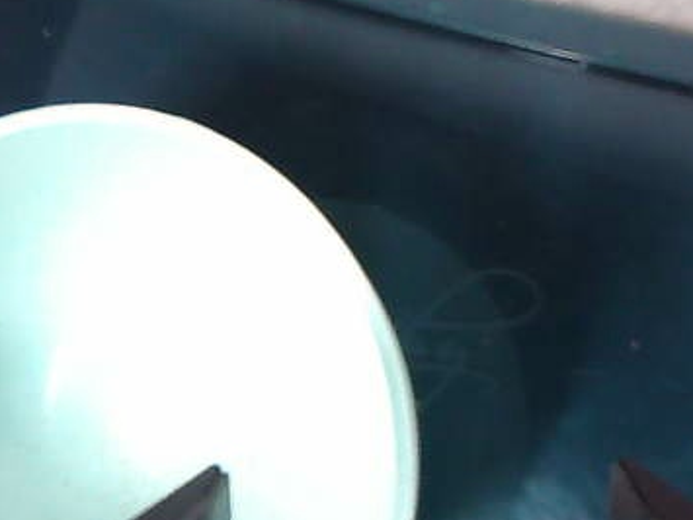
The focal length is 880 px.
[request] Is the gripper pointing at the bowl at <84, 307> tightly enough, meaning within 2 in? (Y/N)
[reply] N
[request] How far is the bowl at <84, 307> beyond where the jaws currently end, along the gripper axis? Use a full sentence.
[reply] In the pointing direction, the distance still to close between the jaws and the bowl at <84, 307> is 3.1 in.
